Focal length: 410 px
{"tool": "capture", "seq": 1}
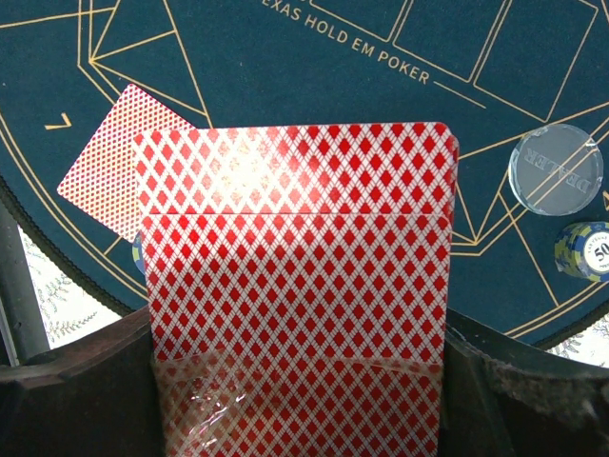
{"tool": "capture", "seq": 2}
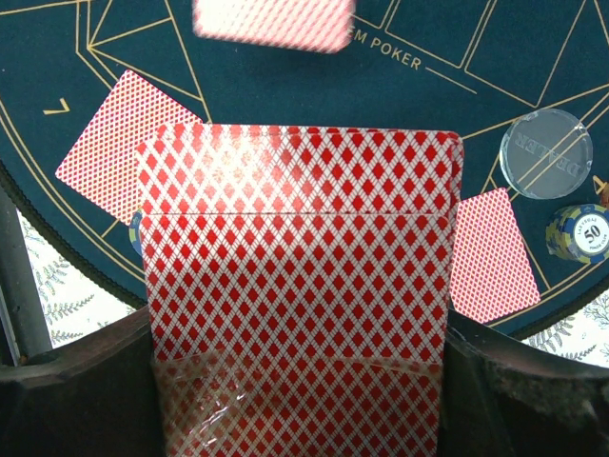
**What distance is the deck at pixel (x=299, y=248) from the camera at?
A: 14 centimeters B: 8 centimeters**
B

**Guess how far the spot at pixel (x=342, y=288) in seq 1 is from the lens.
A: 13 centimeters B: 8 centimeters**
B

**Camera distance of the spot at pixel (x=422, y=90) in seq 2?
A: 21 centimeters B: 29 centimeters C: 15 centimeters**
B

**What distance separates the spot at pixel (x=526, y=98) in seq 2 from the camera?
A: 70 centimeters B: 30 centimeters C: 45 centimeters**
B

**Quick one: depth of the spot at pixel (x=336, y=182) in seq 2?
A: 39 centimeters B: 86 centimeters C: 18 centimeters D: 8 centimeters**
D

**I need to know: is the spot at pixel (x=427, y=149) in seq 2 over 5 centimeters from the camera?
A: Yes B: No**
A

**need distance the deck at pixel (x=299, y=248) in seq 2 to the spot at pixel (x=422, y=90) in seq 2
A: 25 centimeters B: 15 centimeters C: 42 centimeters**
A

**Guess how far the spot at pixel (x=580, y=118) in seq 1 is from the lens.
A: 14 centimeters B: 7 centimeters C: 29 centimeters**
C

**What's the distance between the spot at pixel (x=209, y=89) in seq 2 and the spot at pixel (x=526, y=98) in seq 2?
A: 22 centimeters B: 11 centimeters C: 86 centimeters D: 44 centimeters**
A

